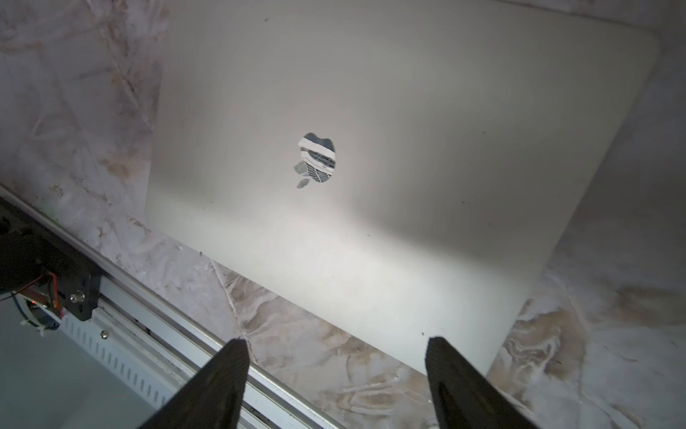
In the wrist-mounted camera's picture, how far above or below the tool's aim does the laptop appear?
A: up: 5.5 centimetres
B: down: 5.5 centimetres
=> A
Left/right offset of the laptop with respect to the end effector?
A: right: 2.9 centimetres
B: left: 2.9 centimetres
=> A
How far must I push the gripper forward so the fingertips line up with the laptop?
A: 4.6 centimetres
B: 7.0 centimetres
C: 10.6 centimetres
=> C
